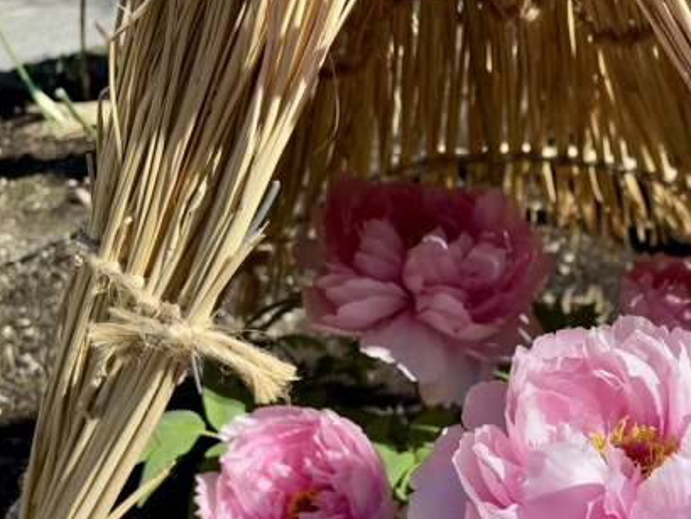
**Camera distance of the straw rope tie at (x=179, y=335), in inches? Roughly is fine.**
30

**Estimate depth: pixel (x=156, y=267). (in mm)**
771

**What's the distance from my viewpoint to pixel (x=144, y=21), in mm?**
795

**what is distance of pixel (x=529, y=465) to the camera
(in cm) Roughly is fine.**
68

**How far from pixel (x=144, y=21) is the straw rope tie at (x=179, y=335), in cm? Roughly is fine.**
15

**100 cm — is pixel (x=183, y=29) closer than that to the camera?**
Yes

